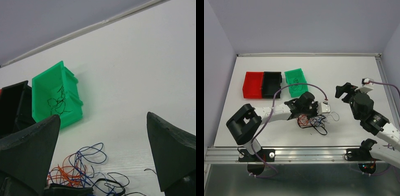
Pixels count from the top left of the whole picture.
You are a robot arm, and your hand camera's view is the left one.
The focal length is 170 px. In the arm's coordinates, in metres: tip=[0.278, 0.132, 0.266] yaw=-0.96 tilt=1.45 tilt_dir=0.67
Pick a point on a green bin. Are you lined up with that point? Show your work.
Green bin: pixel (44, 84)
Going straight down, the gripper lands at: (160, 163)
Offset right in the image: about -0.313 m
Offset up in the image: about 0.258 m
Image right, in the arm's axes = (cos(yaw), sin(yaw)) = (cos(-0.96), sin(-0.96)) = (0.574, -0.819)
Image up, in the arm's axes = (-sin(yaw), cos(yaw)) = (0.819, 0.574)
Move = offset right * image right + offset up * image up = -0.313 * (0.574, -0.819) + 0.258 * (0.819, 0.574) = (0.032, 0.404) m
Goal = tip + move = (0.278, 0.132) + (0.032, 0.404) = (0.310, 0.536) m
Length of the move = sqrt(0.032^2 + 0.404^2) = 0.405 m
Lined up (within 0.02 m)? 0.405 >= 0.02, so no
